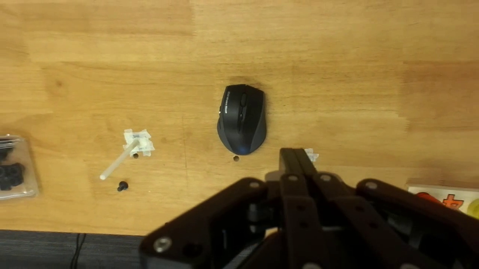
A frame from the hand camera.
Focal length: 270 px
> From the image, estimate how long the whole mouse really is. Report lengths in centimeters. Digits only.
10.2
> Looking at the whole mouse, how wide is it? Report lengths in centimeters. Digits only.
6.7
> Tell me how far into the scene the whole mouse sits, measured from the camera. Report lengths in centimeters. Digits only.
37.0
